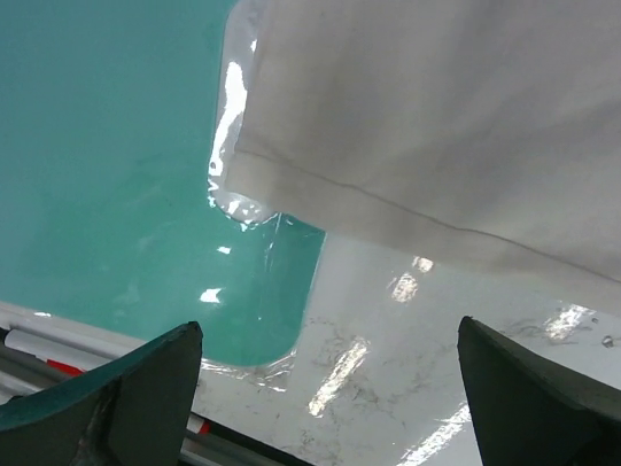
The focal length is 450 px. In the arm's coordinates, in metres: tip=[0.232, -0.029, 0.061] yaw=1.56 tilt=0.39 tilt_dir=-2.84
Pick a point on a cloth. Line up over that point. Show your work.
Cloth: at (505, 138)
Where the gripper would land: (343, 261)
Gap right in the picture ≈ 0.057 m
Gap up in the picture ≈ 0.055 m
Picture right, in the arm's axes = (cos(yaw), sin(yaw)) = (cos(1.56), sin(1.56)) = (0.011, 1.000)
Picture up, in the arm's axes = (-sin(yaw), cos(yaw)) = (-1.000, 0.011)
Move = gap right × picture right + gap up × picture up = 0.057 × (0.011, 1.000) + 0.055 × (-1.000, 0.011) = (-0.054, 0.058) m
New position = tip + move = (0.232, -0.029) + (-0.054, 0.058) = (0.178, 0.029) m
Length of the move = √((-0.054)² + 0.058²) = 0.079 m
Already lined up (within 0.02 m)? 0.079 ≥ 0.02, so no
